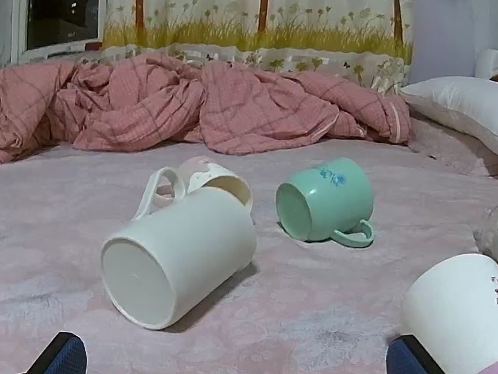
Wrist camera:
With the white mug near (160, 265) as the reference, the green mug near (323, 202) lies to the right in the picture.
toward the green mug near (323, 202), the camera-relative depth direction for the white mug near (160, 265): farther
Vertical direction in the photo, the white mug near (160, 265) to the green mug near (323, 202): up.
